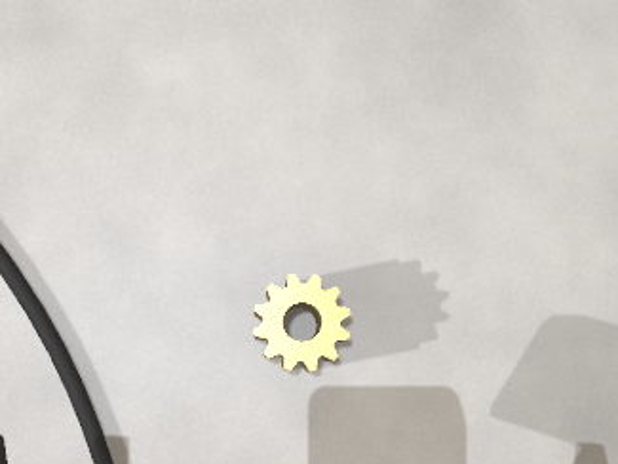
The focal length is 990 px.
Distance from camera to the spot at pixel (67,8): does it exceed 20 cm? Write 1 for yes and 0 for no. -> 1
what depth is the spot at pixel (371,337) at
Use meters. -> 0.262 m
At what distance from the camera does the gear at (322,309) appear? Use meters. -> 0.240 m
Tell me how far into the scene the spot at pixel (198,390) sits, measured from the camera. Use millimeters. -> 258 mm
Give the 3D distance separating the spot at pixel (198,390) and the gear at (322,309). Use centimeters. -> 4.3 cm
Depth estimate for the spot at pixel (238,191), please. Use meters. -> 0.266 m
